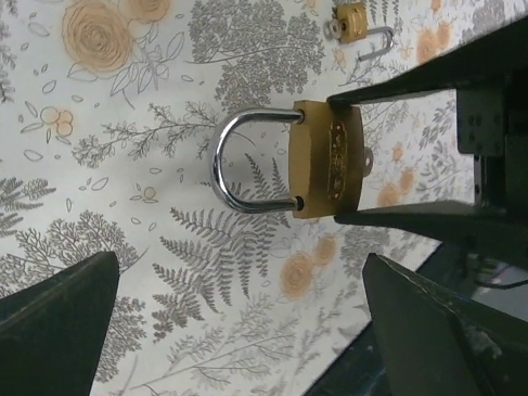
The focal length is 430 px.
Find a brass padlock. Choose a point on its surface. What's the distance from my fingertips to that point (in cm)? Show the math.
Where the fingertips would meet: at (241, 263), depth ≈ 14.9 cm
Brass padlock: at (330, 156), depth ≈ 24.3 cm
Forward = object depth - fingertip depth = 24.3 - 14.9 = 9.4 cm
Right of the fingertips ≈ 5.0 cm
Down from the fingertips ≈ -5.0 cm
Straight-line distance = √(forward² + right² + down²) = √(9.4² + 5.0² + (-5.0)²) = 11.8 cm
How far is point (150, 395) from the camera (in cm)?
28.4
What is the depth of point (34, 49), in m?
0.212
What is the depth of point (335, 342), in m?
0.417
